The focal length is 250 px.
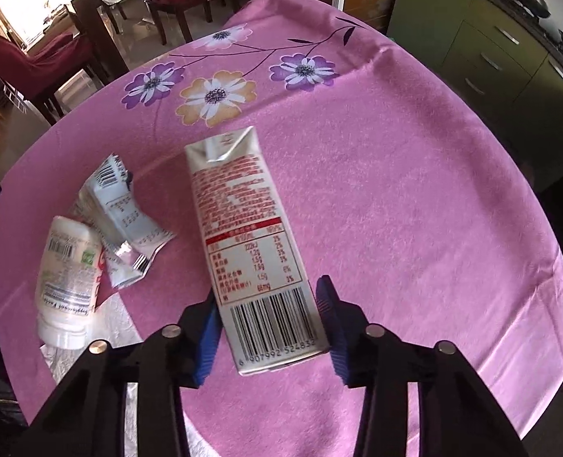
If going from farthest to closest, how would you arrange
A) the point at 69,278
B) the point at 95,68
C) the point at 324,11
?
the point at 95,68, the point at 324,11, the point at 69,278

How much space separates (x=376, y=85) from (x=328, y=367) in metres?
0.234

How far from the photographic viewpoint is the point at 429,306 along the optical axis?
0.141 metres

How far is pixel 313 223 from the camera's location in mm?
160

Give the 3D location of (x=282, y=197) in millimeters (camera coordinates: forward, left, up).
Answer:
(165, -1, 21)

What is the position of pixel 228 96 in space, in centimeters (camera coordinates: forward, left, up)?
(19.6, 4.6, 11.6)

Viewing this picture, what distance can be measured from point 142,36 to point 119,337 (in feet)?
8.313

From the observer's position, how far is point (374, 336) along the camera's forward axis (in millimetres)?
75

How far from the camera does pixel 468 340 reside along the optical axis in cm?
13.1

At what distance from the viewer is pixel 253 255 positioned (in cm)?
10.1

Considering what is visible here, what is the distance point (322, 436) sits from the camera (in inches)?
4.59

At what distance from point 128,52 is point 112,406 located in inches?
94.03

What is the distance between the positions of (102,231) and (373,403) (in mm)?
150

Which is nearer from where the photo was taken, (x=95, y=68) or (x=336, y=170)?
(x=336, y=170)

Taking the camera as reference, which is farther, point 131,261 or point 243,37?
point 243,37

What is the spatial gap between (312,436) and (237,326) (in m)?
0.102

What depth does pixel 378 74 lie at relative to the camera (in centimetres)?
19.8

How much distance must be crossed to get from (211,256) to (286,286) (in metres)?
0.033

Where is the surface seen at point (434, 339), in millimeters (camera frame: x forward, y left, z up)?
(134, -103, -74)

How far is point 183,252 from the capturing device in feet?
0.506

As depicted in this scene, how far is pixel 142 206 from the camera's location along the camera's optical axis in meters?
0.164

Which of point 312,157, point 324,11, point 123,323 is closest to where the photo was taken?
point 123,323

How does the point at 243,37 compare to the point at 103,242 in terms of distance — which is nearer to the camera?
the point at 103,242
